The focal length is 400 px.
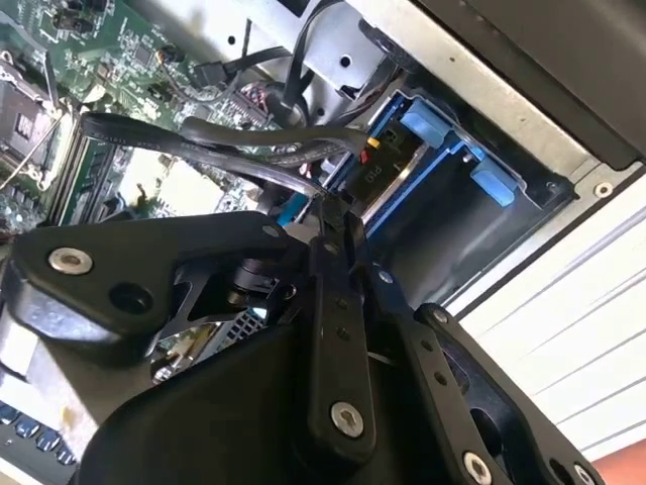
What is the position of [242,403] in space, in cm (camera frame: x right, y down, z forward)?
(-1.3, 2.7, 6.5)

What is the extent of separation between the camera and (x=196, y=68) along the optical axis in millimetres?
256

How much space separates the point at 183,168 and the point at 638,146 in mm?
290

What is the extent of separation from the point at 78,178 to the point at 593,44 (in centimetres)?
34.2

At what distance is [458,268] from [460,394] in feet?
0.358

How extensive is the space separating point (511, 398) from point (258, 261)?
6.8 cm

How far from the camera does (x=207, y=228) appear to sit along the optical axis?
9.8 cm

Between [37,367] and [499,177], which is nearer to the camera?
[37,367]

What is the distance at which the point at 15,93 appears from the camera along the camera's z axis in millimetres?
330

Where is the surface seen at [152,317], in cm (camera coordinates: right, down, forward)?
(-2.9, 1.3, 6.9)

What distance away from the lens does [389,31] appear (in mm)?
117

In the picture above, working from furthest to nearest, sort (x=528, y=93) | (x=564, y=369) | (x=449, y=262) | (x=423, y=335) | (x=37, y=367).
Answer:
(x=564, y=369), (x=449, y=262), (x=528, y=93), (x=423, y=335), (x=37, y=367)

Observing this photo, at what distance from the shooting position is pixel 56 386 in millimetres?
64

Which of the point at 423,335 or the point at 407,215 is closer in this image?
the point at 423,335

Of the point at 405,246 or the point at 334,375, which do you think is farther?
the point at 405,246

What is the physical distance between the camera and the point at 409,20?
4.51 inches

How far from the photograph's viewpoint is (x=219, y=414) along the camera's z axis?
6.2cm

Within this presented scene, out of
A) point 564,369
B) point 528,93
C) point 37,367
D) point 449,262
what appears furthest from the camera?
point 564,369

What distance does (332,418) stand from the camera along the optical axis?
0.204 ft

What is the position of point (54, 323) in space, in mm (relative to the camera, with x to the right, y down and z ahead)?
(-44, 13, 65)

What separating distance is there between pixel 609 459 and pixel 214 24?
52.9cm

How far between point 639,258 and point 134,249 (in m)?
0.339

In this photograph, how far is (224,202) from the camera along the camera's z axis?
0.329m
